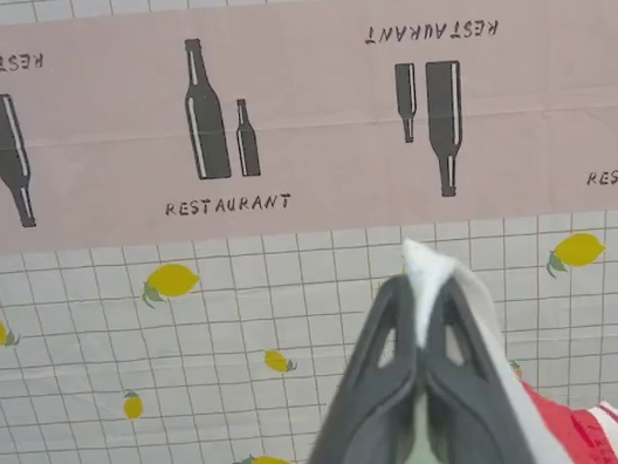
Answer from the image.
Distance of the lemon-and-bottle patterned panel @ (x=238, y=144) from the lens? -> 79.5cm.
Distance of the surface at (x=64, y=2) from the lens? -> 76.9cm.
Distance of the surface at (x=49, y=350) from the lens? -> 91.2cm.
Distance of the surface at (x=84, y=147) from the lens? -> 81.8cm.
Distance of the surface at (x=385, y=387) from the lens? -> 7.7cm.
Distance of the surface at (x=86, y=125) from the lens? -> 80.9cm.
